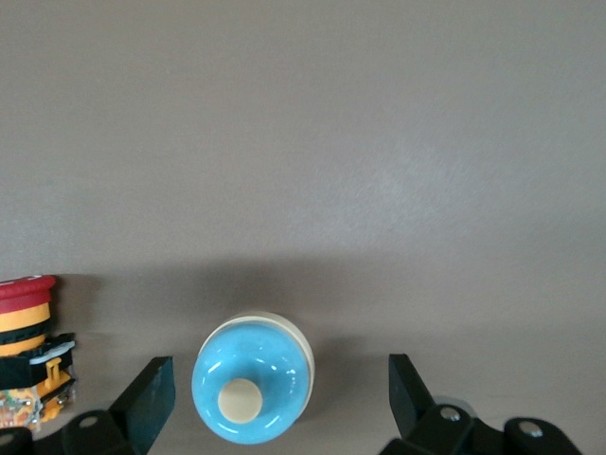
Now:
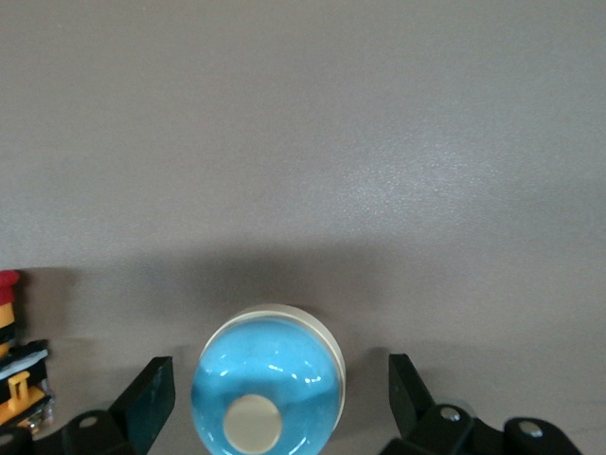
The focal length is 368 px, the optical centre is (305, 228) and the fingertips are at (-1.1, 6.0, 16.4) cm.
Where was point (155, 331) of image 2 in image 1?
[164, 329]
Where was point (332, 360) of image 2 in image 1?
[303, 356]
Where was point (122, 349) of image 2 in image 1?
[136, 343]
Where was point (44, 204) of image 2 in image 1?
[77, 222]
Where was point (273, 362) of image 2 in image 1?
[257, 355]
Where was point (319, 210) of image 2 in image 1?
[311, 232]
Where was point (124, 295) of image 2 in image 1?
[139, 299]
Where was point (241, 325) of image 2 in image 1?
[234, 327]
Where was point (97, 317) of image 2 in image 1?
[116, 316]
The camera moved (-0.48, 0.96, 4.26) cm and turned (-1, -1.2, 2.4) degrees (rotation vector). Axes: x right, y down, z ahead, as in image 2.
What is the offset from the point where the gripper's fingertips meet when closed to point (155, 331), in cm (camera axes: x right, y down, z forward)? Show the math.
Match in image 1: (164, 329)
Lens distortion: small
Without the rotation = (164, 329) rotated by (1, 1.2, -2.4) degrees = (178, 327)
Disparity in x = 178 - 155 = 23 px
Pixels from centre = 178 - 305 = -127 px
Depth = (focal length * move right - pixels from centre * move ahead) / disparity = (368 * (-0.48) - (-127) * 4.26) / 23 = (-176.64 - (-541.02)) / 23 = 364.38 / 23 = 15.8 cm
Right of the camera = (x - centre x) * depth / focal length = (155 - 305) * 15.8 / 368 = -6.4 cm
Down from the camera = (y - centre y) * depth / focal length = (331 - 228) * 15.8 / 368 = 4.4 cm
Offset = (right, down, depth) - fingertips = (-6.4, 4.4, 15.8) - (-1.1, 6.0, 16.4) = (-5.3, -1.6, -0.6) cm
If I closed now, would that point be between the fingertips? no
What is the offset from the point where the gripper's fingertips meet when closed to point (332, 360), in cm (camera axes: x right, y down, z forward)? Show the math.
Match in image 1: (303, 356)
Lens distortion: small
Without the rotation = (303, 356) rotated by (1, 1.2, -2.4) degrees = (316, 349)
Disparity in x = 316 - 332 = -16 px
Pixels from centre = 316 - 305 = 11 px
Depth = (focal length * move right - pixels from centre * move ahead) / disparity = (368 * (-0.48) - 11 * 4.26) / (-16) = (-176.64 - 46.86) / (-16) = -223.5 / (-16) = 14.0 cm
Right of the camera = (x - centre x) * depth / focal length = (332 - 305) * 14.0 / 368 = 1.0 cm
Down from the camera = (y - centre y) * depth / focal length = (360 - 228) * 14.0 / 368 = 5.0 cm
Offset = (right, down, depth) - fingertips = (1.0, 5.0, 14.0) - (-1.1, 6.0, 16.4) = (2.1, -1.0, -2.4) cm
If I closed now, would that point be between the fingertips? maybe
